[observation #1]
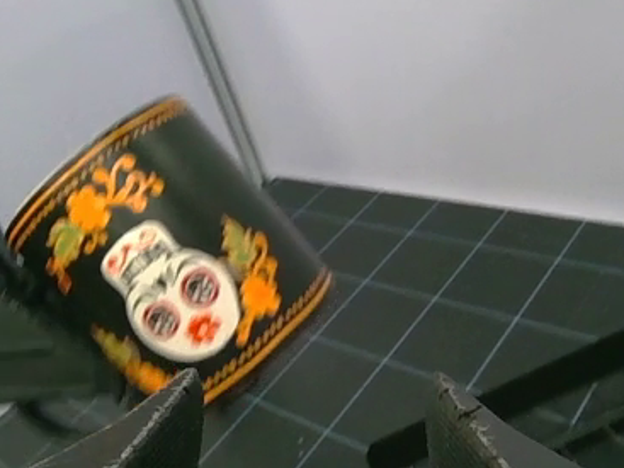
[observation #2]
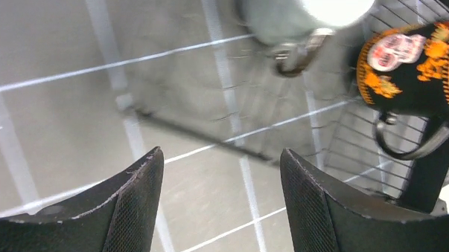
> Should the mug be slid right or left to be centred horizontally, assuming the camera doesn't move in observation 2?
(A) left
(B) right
A
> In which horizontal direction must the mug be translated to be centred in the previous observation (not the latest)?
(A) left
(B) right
B
